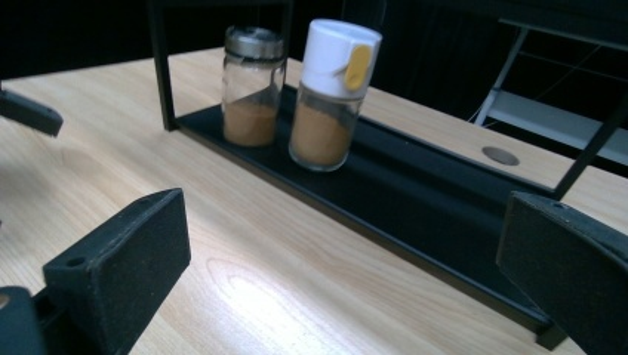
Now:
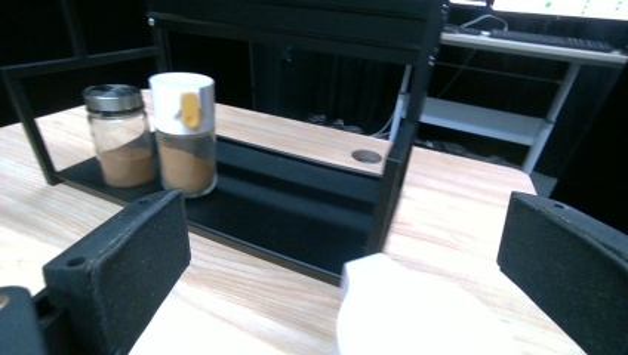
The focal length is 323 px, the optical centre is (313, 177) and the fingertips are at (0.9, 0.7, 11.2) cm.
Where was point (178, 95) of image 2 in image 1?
[350, 47]
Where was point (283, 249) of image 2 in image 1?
[436, 253]
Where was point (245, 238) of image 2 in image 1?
[389, 232]
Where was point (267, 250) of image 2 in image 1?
[418, 252]
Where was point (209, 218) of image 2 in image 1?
[343, 198]
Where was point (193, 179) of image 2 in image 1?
[327, 150]
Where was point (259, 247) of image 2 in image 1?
[408, 246]
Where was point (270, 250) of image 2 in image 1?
[421, 252]
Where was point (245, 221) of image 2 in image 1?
[382, 211]
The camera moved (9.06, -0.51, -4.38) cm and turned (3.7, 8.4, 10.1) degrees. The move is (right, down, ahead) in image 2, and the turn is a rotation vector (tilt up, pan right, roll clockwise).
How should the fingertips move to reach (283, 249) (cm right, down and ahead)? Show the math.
Match in image 1: (436, 253)
Lens distortion: small
With the camera's turn undone = (436, 253) rotated by (-3.7, -8.4, -10.1) degrees = (399, 253)
Shift in x = 399 - 283 = 116 px
Pixels from centre = 399 - 313 = 86 px
Depth = (focal length · move right - pixels from centre · move ahead) / shift = (323 · 9.06 - 86 · (-4.38)) / 116 = (2926.38 - (-376.68)) / 116 = 3303.06 / 116 = 28.5 cm
Right of the camera = (x - centre x) · depth / focal length = (283 - 313) · 28.5 / 323 = -2.6 cm
Down from the camera = (y - centre y) · depth / focal length = (249 - 177) · 28.5 / 323 = 6.4 cm
Offset = (right, down, depth) - fingertips = (-2.6, 6.4, 28.5) - (0.9, 0.7, 11.2) = (-3.5, 5.7, 17.3) cm
If I closed now, would that point be between the fingertips? no
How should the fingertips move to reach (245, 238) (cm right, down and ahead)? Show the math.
Match in image 1: (389, 232)
Lens distortion: small
With the camera's turn undone = (389, 232) rotated by (-3.7, -8.4, -10.1) degrees = (351, 242)
Shift in x = 351 - 245 = 106 px
Pixels from centre = 351 - 313 = 38 px
Depth = (focal length · move right - pixels from centre · move ahead) / shift = (323 · 9.06 - 38 · (-4.38)) / 106 = (2926.38 - (-166.44)) / 106 = 3092.82 / 106 = 29.2 cm
Right of the camera = (x - centre x) · depth / focal length = (245 - 313) · 29.2 / 323 = -6.1 cm
Down from the camera = (y - centre y) · depth / focal length = (238 - 177) · 29.2 / 323 = 5.5 cm
Offset = (right, down, depth) - fingertips = (-6.1, 5.5, 29.2) - (0.9, 0.7, 11.2) = (-7.0, 4.8, 18.0) cm
If I closed now, would that point be between the fingertips? no
